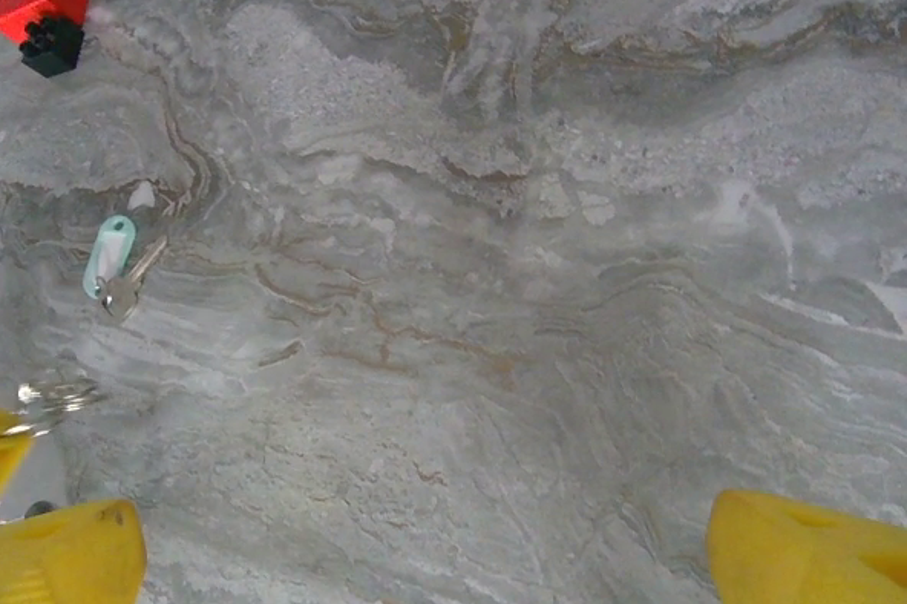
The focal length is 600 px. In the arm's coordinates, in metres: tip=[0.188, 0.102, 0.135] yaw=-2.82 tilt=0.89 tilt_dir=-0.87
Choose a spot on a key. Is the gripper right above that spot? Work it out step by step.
Key: pixel (129, 276)
Where the gripper would land: (579, 522)
Error right in the image ≈ -0.226 m
Error up in the image ≈ 0.128 m
Image right, in the arm's axes = (cos(yaw), sin(yaw)) = (cos(-2.82), sin(-2.82)) = (-0.949, -0.316)
Image up, in the arm's axes = (-sin(yaw), cos(yaw)) = (0.316, -0.949)
Move = error right · image right + error up · image up = -0.226 · (-0.949, -0.316) + 0.128 · (0.316, -0.949) = (0.255, -0.050) m
Target = tip + move = (0.188, 0.102) + (0.255, -0.050) = (0.443, 0.052) m
Length of the move = √(0.255² + (-0.050)²) = 0.260 m
Lined up (within 0.02 m)? 0.260 ≥ 0.02, so no
